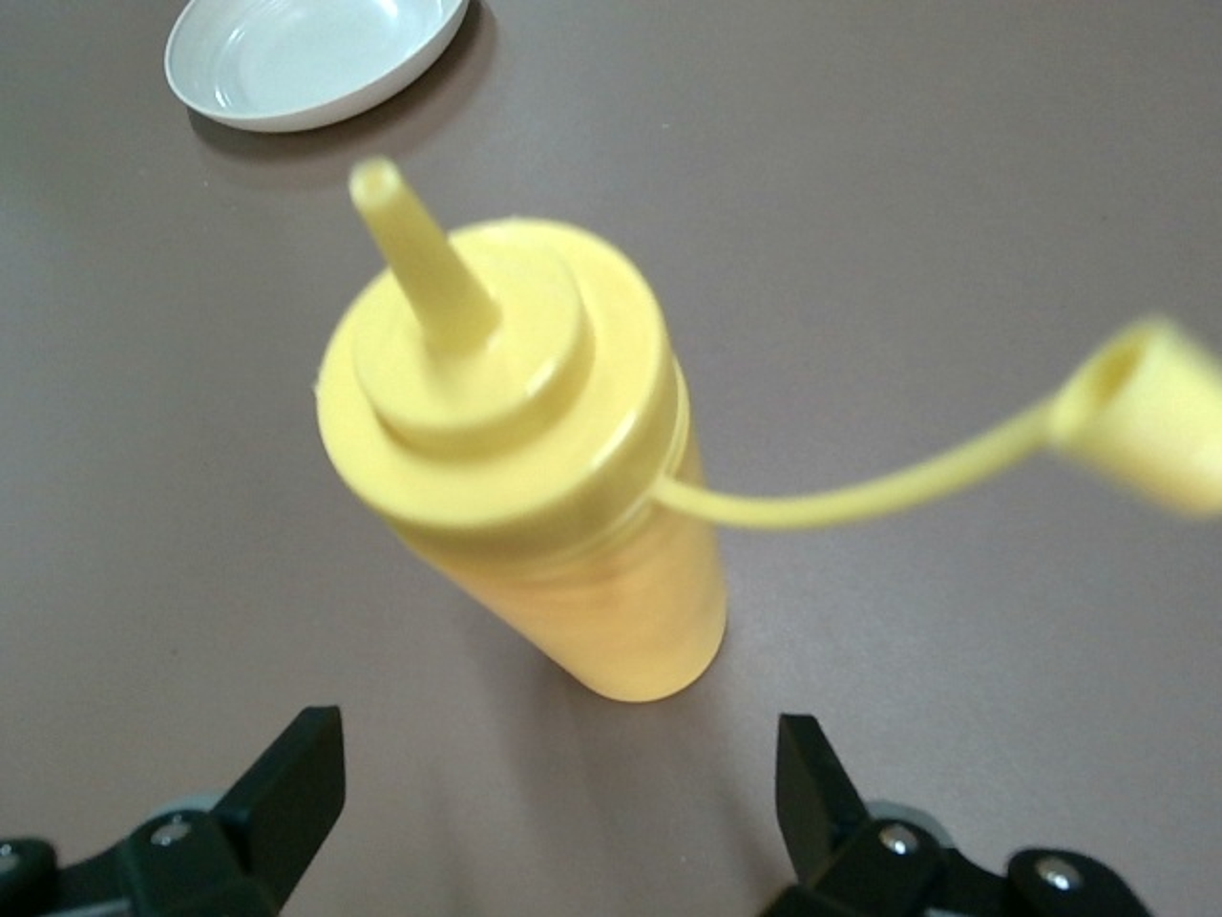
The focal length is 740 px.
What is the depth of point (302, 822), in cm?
13.0
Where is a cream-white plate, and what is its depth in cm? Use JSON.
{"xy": [256, 65], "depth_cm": 46.2}
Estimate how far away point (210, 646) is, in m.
0.29
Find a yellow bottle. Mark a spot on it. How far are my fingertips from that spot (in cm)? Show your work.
Where the fingertips would meet: pixel (566, 730), depth ≈ 16.4 cm
Yellow bottle: pixel (506, 419), depth ≈ 10.7 cm
Ahead = object depth − fingertip depth = 10.7 − 16.4 = -5.7 cm
Right of the fingertips ≈ -0.5 cm
Down from the fingertips ≈ -6.6 cm
Straight-line distance = √(ahead² + right² + down²) = √((-5.7)² + (-0.5)² + (-6.6)²) = 8.7 cm
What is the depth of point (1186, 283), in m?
0.28
